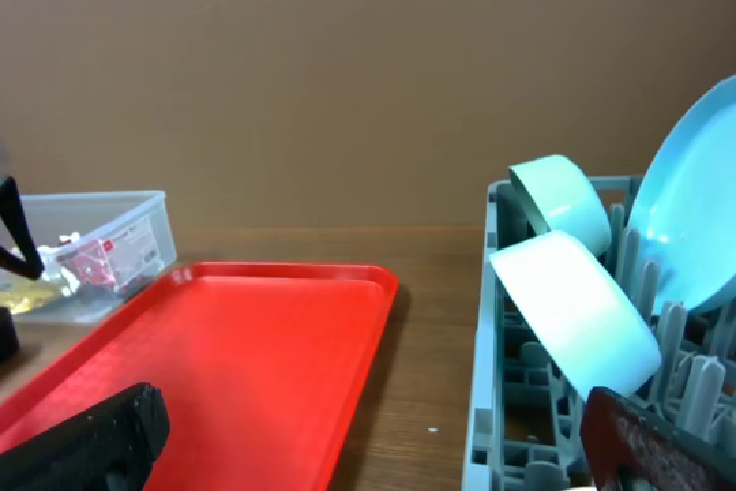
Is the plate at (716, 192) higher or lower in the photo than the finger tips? The plate at (716, 192) is higher in the photo.
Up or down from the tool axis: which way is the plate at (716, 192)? Go down.
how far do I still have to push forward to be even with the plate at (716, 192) It's 26.0 cm.
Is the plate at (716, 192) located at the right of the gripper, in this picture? Yes
